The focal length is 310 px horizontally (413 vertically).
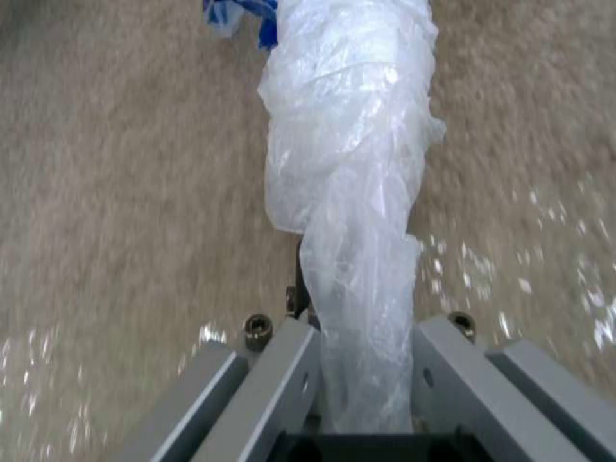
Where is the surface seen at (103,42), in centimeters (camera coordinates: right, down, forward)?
(-13.8, -9.7, 20.8)

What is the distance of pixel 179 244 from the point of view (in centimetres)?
14.4

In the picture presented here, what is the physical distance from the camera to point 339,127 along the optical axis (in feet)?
0.323

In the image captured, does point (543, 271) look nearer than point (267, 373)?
No

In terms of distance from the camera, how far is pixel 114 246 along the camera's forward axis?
0.153 m

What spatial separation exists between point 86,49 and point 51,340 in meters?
0.151

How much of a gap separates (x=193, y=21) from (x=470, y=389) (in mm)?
206

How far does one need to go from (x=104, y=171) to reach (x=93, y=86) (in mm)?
57

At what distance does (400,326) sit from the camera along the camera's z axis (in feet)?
0.292

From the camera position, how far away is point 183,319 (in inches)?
5.16

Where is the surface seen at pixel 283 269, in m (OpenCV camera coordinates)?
(-0.010, 0.011, 0.128)

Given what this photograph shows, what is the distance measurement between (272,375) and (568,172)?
0.386 feet

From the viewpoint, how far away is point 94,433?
0.406ft

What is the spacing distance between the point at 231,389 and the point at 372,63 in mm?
83

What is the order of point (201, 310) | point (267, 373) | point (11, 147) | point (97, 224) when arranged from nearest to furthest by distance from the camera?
point (267, 373)
point (201, 310)
point (97, 224)
point (11, 147)

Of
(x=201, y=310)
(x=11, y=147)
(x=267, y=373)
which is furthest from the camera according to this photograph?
(x=11, y=147)

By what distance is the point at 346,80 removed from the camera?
101 millimetres

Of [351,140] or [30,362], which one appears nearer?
[351,140]

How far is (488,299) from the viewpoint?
0.107m

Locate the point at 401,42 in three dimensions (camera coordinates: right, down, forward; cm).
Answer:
(3.1, -4.9, 10.5)

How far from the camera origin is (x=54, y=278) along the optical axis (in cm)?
15.5

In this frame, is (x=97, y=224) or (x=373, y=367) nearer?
(x=373, y=367)

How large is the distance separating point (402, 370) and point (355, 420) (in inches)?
0.70
